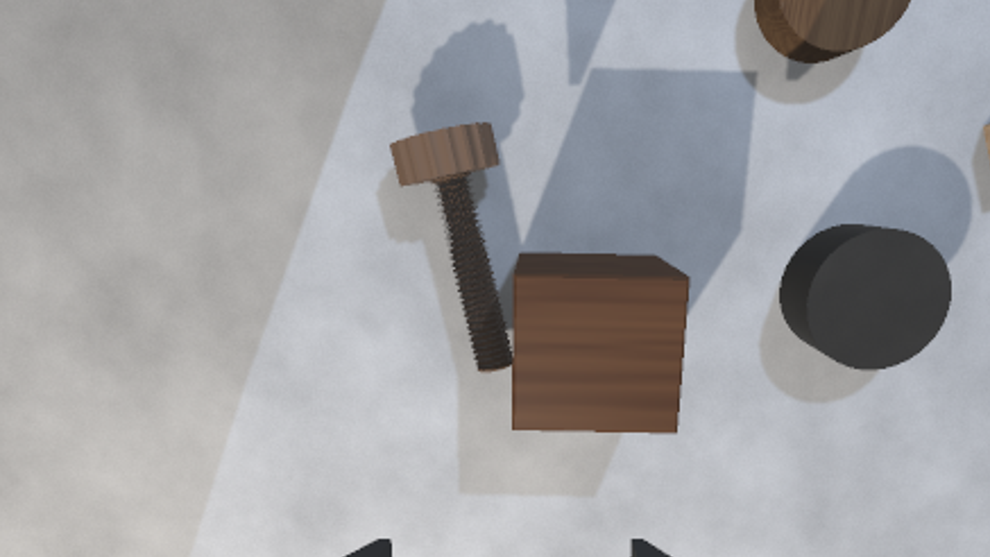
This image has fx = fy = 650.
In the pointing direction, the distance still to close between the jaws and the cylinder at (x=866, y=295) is 0.10 m.
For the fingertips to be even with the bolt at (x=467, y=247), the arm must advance 0.10 m.
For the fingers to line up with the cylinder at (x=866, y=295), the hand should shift 0.13 m to the right.
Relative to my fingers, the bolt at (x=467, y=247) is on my left.
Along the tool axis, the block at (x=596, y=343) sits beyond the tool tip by 0.06 m.
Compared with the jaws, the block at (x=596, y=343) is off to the right.
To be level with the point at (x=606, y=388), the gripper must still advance 0.06 m.
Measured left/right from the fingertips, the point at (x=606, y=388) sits 0.03 m to the right.
